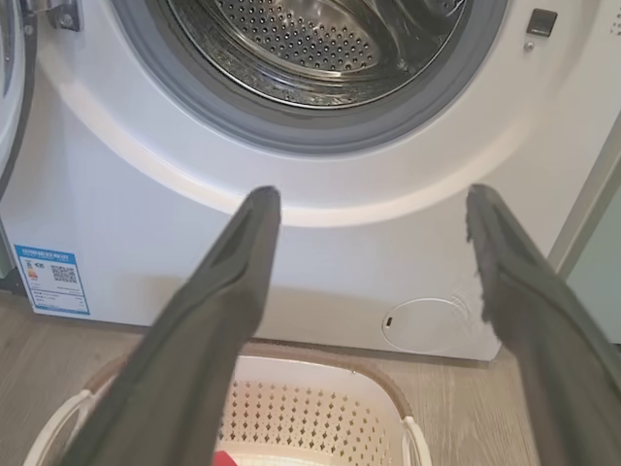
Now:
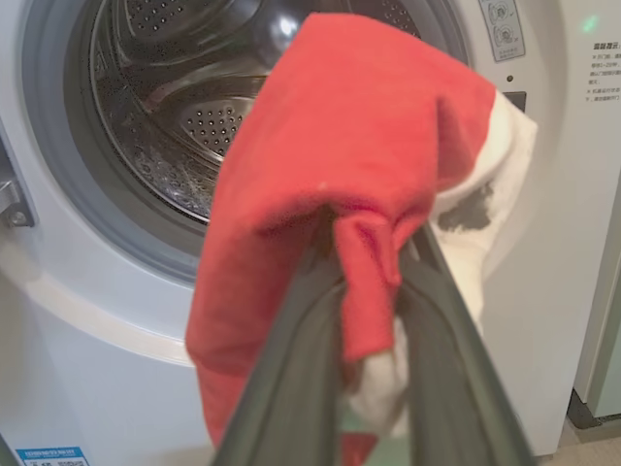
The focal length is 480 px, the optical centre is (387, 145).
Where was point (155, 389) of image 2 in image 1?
[155, 215]
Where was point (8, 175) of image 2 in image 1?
out of view
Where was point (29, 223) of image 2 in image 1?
[74, 28]
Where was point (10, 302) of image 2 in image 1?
[41, 100]
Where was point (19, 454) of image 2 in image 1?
[17, 250]
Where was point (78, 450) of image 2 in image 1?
[72, 257]
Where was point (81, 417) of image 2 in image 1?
[82, 227]
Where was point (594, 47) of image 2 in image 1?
out of view
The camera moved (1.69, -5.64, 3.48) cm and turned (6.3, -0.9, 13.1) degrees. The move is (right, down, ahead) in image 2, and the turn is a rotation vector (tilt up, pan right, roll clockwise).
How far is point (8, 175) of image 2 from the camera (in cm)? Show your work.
Same point in image 1: out of view, so can't triangulate
Depth ≈ 36.4 cm
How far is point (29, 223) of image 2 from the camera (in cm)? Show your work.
Same point in image 1: (74, 28)
Lens distortion: too large to triangulate
Depth ≈ 38.3 cm
